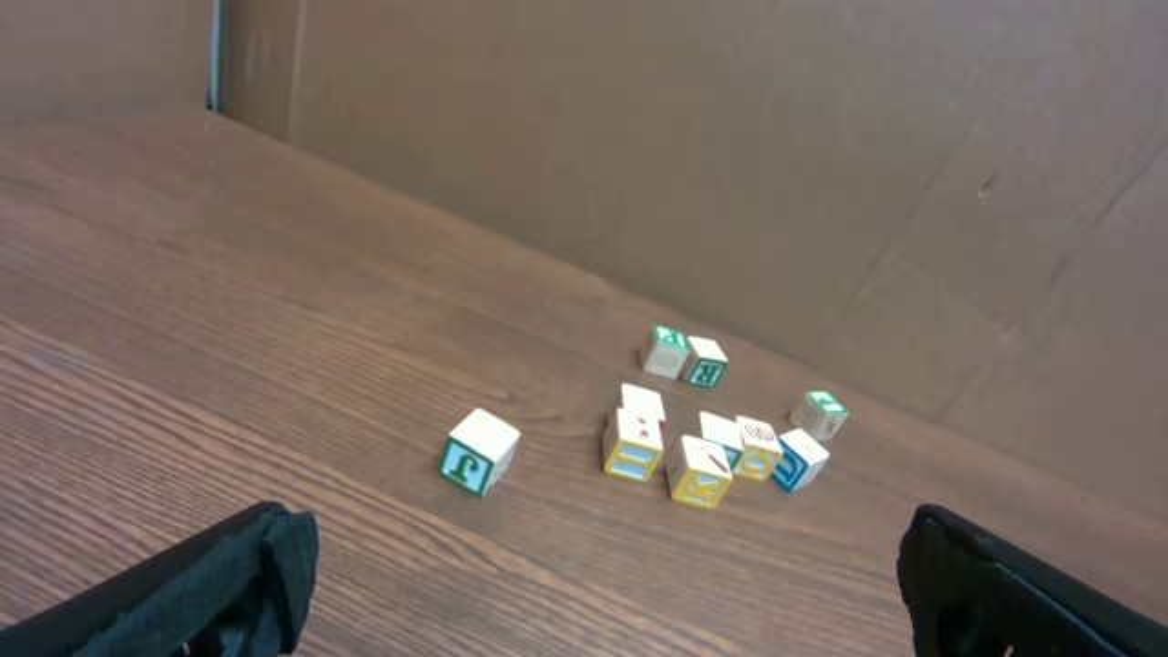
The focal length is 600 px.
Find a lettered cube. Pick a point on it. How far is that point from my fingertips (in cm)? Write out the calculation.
Where the fingertips would meet: pixel (580, 540), depth ≈ 9.5 cm
Lettered cube: pixel (699, 477), depth ≈ 36.5 cm
Ahead = object depth − fingertip depth = 36.5 − 9.5 = 27.0 cm
Right of the fingertips ≈ 7.1 cm
Down from the fingertips ≈ 5.6 cm
Distance = √(ahead² + right² + down²) = √(27.0² + 7.1² + 5.6²) = 28.5 cm
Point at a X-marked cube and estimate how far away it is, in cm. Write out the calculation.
Pixel: (630, 444)
Opposite edges: (622, 475), (642, 416)
Size in the image = √((642 − 622)² + (475 − 416)²) = 62 px
Actual size ≈ 3.9 cm
Distance from the camera = focal length × actual size ÷ size in the image = 600 × 3.9 ÷ 62 = 37.7 cm
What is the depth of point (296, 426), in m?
0.316
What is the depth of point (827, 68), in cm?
51.0
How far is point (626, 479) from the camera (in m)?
0.376
